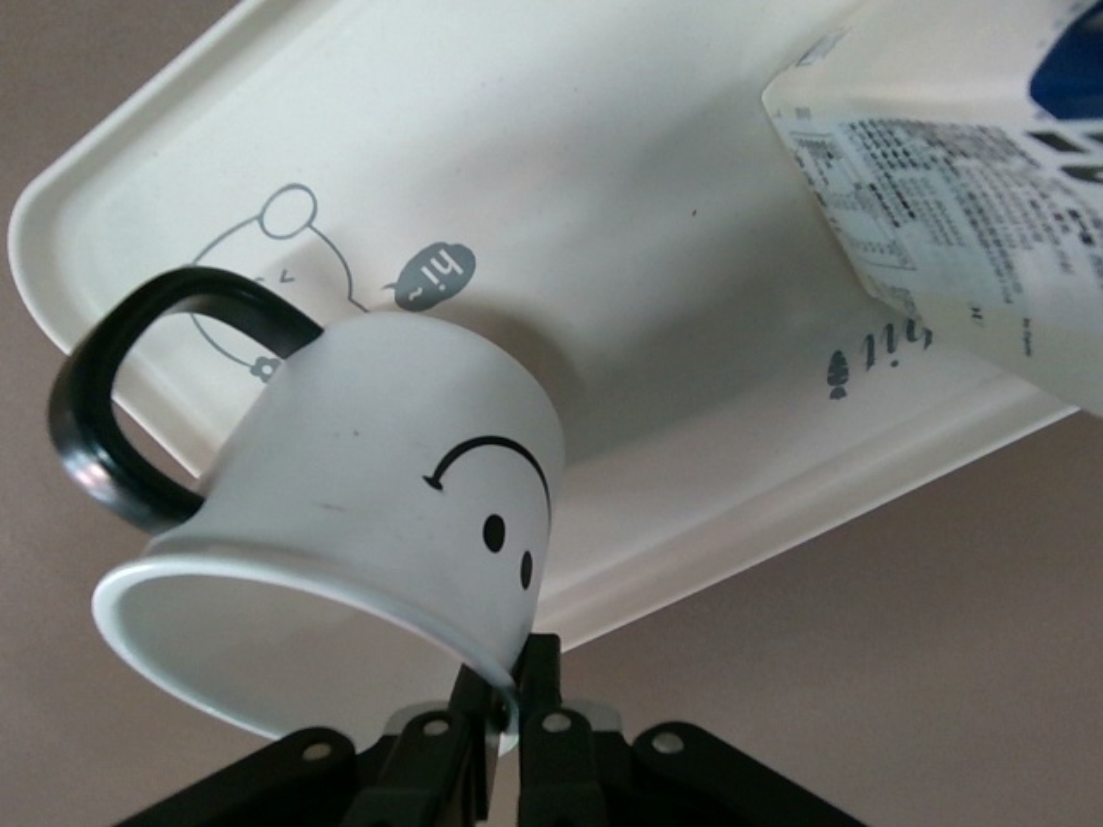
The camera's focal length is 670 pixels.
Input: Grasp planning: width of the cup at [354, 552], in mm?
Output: 94
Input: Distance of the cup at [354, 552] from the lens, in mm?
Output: 117
